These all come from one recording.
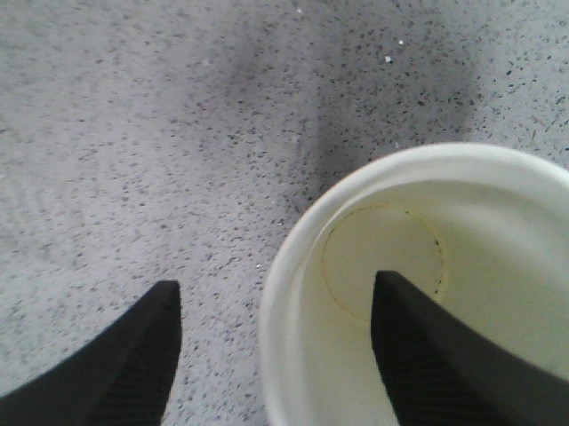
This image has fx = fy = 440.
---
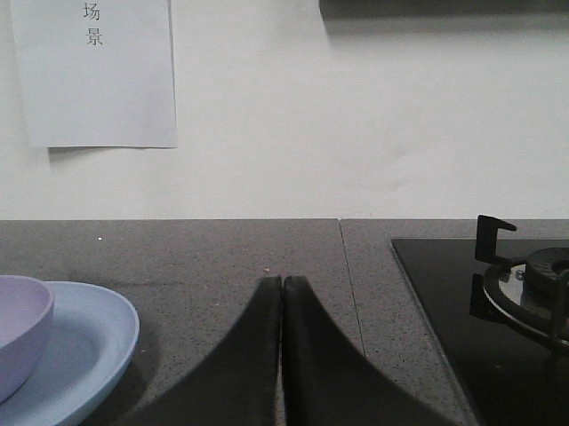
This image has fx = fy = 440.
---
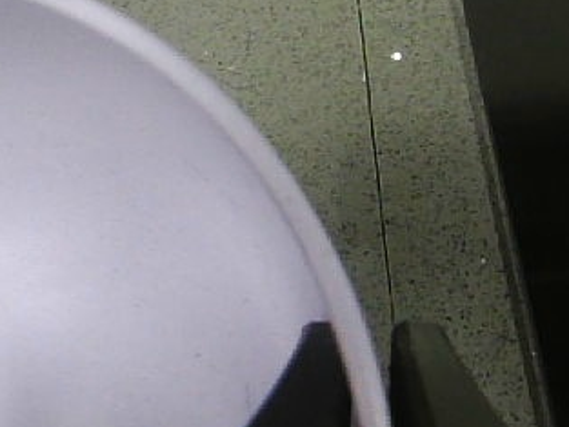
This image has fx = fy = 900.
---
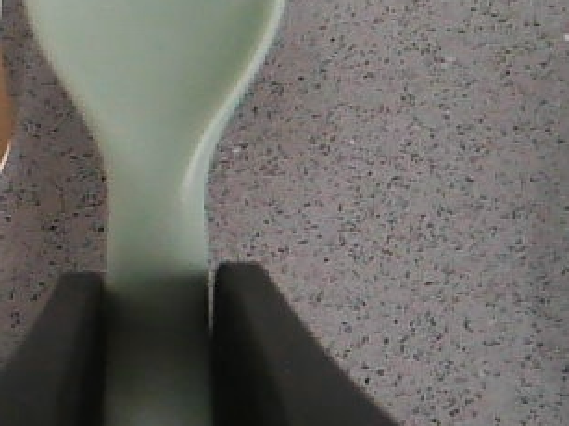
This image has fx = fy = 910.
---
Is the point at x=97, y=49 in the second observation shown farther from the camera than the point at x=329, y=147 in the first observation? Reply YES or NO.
YES
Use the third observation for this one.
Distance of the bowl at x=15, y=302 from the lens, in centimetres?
17.8
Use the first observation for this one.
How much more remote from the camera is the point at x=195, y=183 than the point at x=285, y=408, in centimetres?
13.4
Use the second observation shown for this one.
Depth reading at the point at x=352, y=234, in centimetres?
60.6
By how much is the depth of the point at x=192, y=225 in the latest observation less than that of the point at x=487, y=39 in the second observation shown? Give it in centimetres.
49.5
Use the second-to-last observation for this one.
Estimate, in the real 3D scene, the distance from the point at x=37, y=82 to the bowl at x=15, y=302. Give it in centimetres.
4.3
